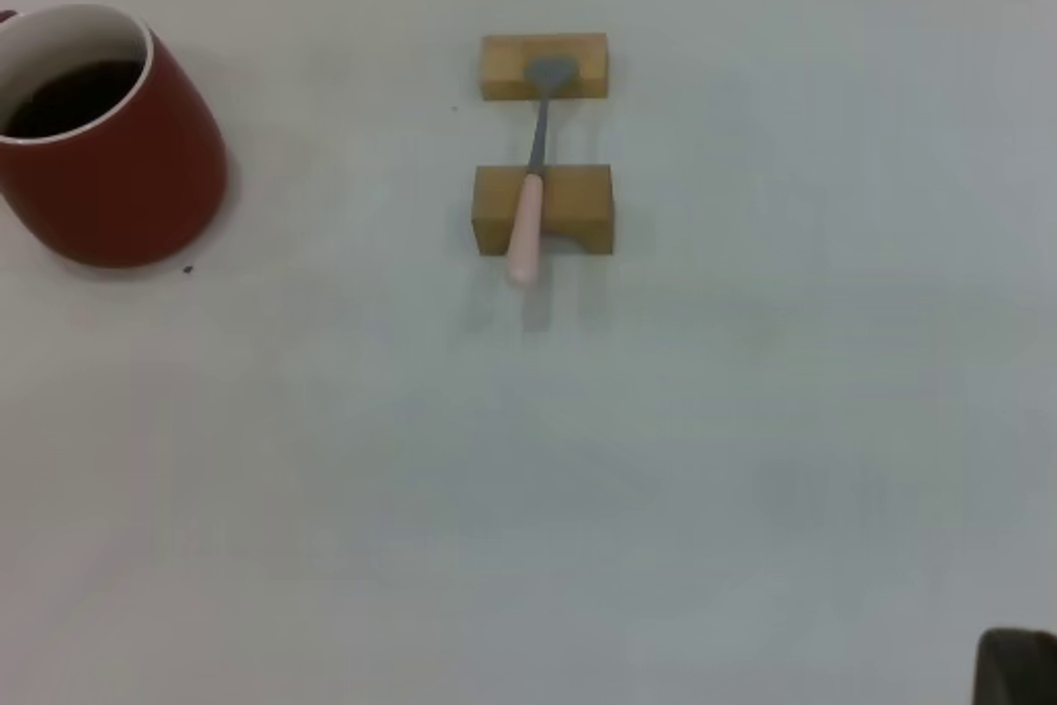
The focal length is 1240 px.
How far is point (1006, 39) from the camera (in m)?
0.607
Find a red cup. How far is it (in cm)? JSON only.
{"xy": [99, 138], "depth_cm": 49.5}
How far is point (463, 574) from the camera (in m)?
0.485
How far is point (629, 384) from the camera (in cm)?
52.3
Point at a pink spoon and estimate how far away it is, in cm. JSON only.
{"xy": [529, 203], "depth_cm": 53.1}
